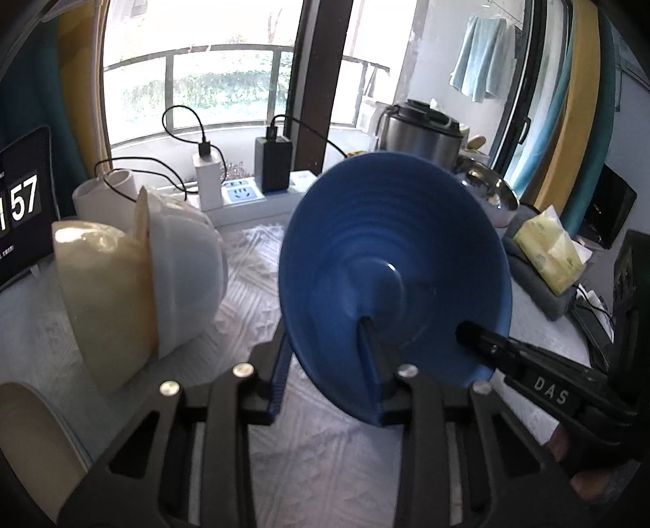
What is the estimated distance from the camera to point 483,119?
4.509ft

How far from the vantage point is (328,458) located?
4.78 inches

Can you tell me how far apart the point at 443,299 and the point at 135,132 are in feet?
6.43

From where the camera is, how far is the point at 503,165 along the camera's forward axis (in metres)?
0.75

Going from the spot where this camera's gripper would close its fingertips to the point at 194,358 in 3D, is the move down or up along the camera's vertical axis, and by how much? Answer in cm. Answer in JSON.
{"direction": "down", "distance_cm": 3.7}

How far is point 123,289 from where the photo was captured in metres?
0.10

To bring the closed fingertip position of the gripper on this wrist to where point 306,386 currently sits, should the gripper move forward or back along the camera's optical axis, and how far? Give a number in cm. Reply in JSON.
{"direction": "forward", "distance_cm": 2.8}

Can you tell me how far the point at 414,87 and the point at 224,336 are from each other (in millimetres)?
2384

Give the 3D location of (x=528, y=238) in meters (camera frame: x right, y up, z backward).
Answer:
(0.304, 0.035, -0.274)

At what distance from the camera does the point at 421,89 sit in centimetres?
171.6

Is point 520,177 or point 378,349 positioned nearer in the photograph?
point 378,349

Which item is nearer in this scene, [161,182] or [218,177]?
[218,177]

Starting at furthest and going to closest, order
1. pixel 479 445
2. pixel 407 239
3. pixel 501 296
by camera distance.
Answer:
pixel 407 239 > pixel 501 296 > pixel 479 445

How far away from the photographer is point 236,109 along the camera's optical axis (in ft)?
4.80

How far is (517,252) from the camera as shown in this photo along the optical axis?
11.31 inches

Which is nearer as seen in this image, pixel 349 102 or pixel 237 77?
pixel 237 77

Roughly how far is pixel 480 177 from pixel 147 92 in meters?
1.87

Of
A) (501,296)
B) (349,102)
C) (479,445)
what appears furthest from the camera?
(349,102)

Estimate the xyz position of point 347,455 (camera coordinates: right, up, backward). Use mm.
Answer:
(15, -124, -124)

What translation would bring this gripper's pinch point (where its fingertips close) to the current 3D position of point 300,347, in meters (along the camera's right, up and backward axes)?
(-0.009, 0.000, 0.035)

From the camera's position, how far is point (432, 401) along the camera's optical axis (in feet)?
0.20

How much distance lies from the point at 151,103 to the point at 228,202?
1666mm

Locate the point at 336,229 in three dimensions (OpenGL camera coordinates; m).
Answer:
(0.010, 0.024, -0.179)

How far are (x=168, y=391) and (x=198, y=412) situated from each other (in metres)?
0.01

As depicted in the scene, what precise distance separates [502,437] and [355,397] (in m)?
0.07

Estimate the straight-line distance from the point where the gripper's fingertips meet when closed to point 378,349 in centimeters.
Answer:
4.3

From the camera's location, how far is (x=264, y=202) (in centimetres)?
28.8
